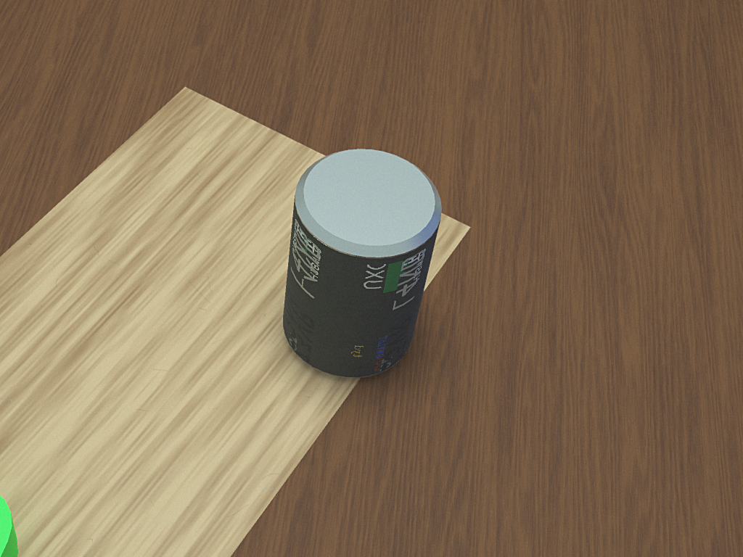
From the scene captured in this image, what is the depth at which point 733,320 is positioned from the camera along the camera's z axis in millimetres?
722

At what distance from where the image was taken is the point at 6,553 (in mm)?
554

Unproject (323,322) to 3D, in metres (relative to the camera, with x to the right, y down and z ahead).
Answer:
(-0.025, 0.023, 0.626)

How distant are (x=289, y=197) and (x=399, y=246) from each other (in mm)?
177

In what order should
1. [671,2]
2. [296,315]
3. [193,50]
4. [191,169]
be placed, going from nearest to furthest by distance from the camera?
[296,315] → [191,169] → [193,50] → [671,2]

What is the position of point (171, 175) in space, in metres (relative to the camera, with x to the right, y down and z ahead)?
(-0.124, -0.064, 0.745)

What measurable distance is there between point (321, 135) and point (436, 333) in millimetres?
171

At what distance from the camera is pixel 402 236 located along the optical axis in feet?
1.922

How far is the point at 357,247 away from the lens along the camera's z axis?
58.0cm

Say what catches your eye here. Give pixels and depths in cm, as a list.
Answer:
- can [358, 261]: 58.3 cm

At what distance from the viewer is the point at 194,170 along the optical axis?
2.460ft

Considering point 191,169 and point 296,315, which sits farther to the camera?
point 191,169

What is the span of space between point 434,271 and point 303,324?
113mm

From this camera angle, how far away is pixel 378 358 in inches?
25.58

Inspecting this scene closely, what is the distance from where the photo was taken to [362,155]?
0.618m

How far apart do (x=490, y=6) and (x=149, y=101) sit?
0.270 m

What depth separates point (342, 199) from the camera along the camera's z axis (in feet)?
1.957

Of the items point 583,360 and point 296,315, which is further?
point 583,360
